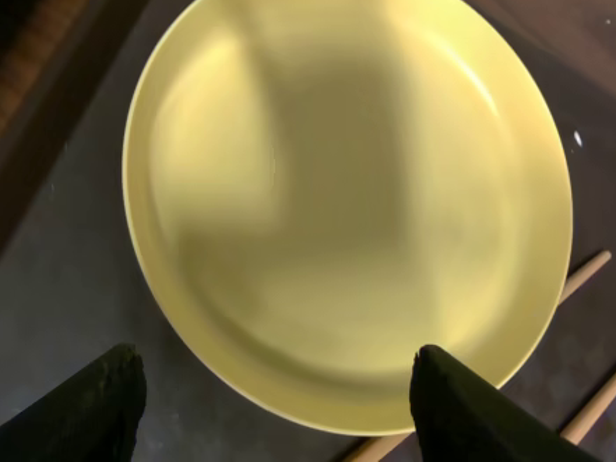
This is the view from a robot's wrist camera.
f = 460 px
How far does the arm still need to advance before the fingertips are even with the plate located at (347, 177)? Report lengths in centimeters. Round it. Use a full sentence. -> Moving straight along its axis, the tool tip reaches the level of the plate located at (347, 177) after 11 cm.
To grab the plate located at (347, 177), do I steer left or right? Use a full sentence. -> To reach the plate located at (347, 177), the hand has to go right.
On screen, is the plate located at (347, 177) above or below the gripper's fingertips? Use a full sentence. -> The plate located at (347, 177) appears above the gripper's fingertips in the frame.
